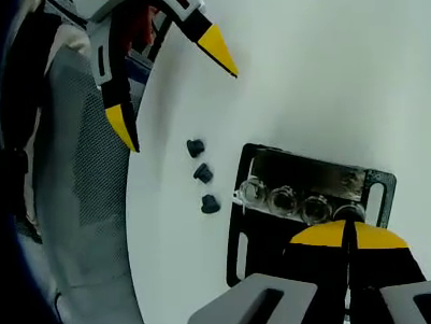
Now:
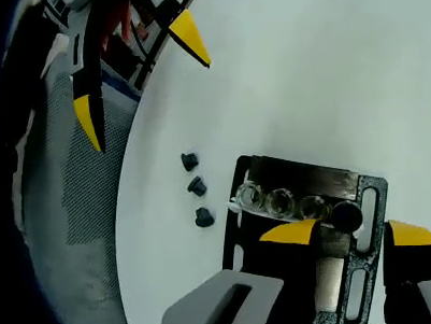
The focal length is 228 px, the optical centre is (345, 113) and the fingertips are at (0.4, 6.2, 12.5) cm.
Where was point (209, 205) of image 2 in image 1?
[215, 192]
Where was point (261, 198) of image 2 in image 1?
[264, 193]
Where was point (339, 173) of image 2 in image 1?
[345, 173]
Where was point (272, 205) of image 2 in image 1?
[275, 202]
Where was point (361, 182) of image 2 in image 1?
[369, 178]
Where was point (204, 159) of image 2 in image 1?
[210, 146]
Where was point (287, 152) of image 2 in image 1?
[294, 143]
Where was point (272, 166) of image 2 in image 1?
[276, 161]
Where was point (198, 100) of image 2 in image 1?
[204, 85]
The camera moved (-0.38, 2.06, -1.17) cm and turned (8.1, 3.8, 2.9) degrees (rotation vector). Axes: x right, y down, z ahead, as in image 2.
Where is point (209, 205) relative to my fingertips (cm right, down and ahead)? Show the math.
Match in image 1: (215, 192)
Lens distortion: noticeable, but triangulation still works here
Corrected for the turn = (215, 192) rotated by (-8.1, -3.8, -2.9) degrees = (190, 242)
Disparity in y = 242 - 205 = 37 px
Pixels from centre = 242 - 113 = 129 px
Depth = (focal length * move down - pixels from centre * move ahead) / disparity = (228 * 2.06 - 129 * (-1.17)) / 37 = (469.68 - (-150.93)) / 37 = 620.61 / 37 = 16.8 cm
Right of the camera: about -12.3 cm
Down from the camera: about 8.3 cm
From the fingertips = (right, down, depth) - fingertips = (-12.3, 8.3, 16.8) - (0.4, 6.2, 12.5) = (-12.7, 2.1, 4.3) cm
Between the fingers? no
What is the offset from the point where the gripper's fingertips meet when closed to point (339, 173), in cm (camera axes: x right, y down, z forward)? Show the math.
Match in image 1: (345, 173)
Lens distortion: small
Corrected for the turn = (345, 173) rotated by (-8.1, -3.8, -2.9) degrees = (334, 210)
Disparity in y = 210 - 173 = 37 px
Pixels from centre = 210 - 113 = 97 px
Depth = (focal length * move down - pixels from centre * move ahead) / disparity = (228 * 2.06 - 97 * (-1.17)) / 37 = (469.68 - (-113.49)) / 37 = 583.17 / 37 = 15.8 cm
Right of the camera: about -0.5 cm
Down from the camera: about 4.3 cm
From the fingertips = (right, down, depth) - fingertips = (-0.5, 4.3, 15.8) - (0.4, 6.2, 12.5) = (-0.9, -1.9, 3.3) cm
Between the fingers? no
